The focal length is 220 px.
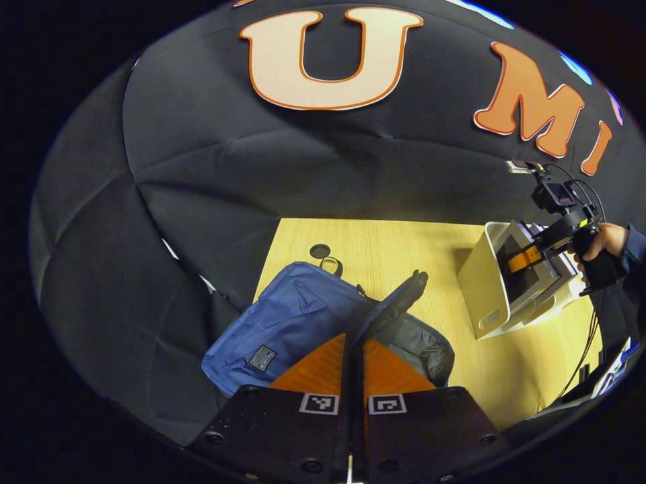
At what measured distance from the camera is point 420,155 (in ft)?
1.38

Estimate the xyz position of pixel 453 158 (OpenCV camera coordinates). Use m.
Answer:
(0.297, -0.229, 0.403)

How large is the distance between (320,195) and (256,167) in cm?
19.9

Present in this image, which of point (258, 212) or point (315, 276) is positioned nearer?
point (315, 276)

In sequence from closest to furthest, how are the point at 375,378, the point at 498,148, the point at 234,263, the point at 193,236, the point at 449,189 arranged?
the point at 375,378 < the point at 498,148 < the point at 449,189 < the point at 193,236 < the point at 234,263

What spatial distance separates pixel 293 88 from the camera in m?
0.31

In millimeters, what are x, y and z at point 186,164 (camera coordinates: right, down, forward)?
(-344, -217, 426)

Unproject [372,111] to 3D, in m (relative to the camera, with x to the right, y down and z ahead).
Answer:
(0.088, -0.294, 0.346)

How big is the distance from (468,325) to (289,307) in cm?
41.5

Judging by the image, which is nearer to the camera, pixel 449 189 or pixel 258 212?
pixel 449 189

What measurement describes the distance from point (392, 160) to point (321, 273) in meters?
0.33

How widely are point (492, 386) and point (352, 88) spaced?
30.41 inches

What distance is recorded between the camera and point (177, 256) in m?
0.64

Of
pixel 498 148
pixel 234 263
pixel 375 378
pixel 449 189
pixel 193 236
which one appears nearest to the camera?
pixel 375 378

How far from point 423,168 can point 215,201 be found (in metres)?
0.55

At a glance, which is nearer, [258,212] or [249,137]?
[249,137]

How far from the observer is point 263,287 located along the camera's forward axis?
52.9cm

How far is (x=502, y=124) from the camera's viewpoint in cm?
27.6

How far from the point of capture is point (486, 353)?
0.33 m

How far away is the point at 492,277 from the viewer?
0.34 metres

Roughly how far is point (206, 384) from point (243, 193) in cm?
68.1

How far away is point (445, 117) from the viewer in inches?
12.53

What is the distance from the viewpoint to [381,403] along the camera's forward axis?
2.26 inches
